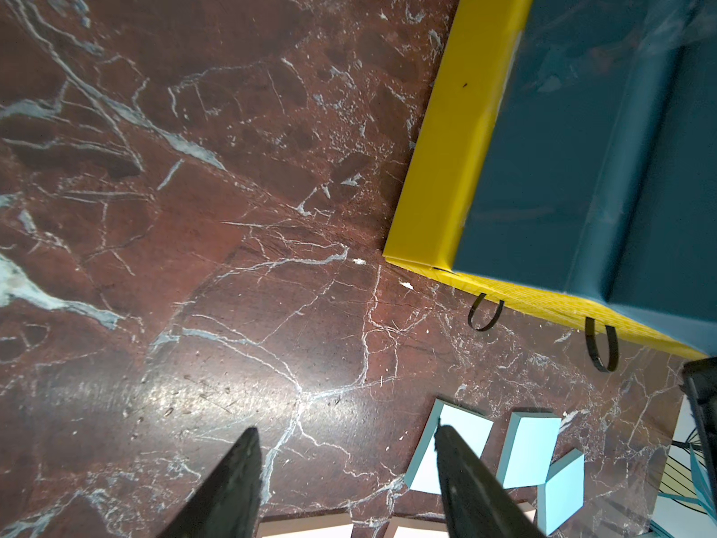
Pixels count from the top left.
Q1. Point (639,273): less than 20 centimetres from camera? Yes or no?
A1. yes

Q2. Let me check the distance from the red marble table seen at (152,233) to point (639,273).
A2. It comes to 22.6 centimetres.

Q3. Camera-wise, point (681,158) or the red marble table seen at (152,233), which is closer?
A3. Point (681,158) is in front.

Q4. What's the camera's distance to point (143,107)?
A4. It's about 16.3 centimetres away.

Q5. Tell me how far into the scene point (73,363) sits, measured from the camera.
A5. 16.2 centimetres.

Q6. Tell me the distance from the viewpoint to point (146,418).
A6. The camera is 18.2 centimetres from point (146,418).

